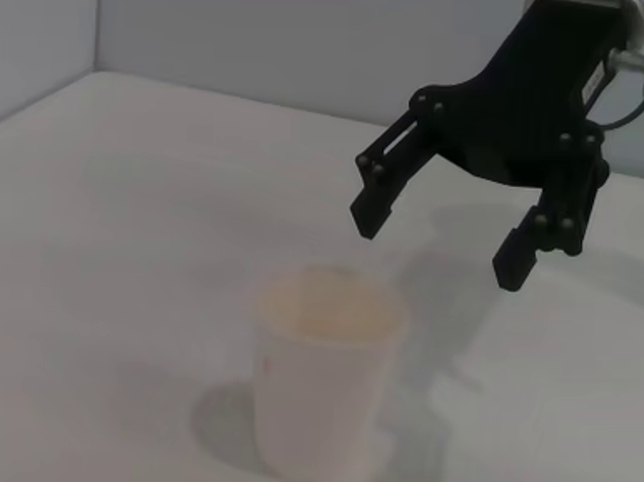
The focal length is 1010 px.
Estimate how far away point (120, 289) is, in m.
0.610
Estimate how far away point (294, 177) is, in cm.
80.0
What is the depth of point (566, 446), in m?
0.508
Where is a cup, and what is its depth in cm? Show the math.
Pixel: (326, 399)
Endpoints: (278, 474), (346, 269)
Apparent span = sqrt((346 - 278)^2 + (474 - 269)^2) = 216 px
Actual span: about 9.8 cm
Depth = focal length * actual span / apparent span = 1010 * 9.8 / 216 = 45.8 cm
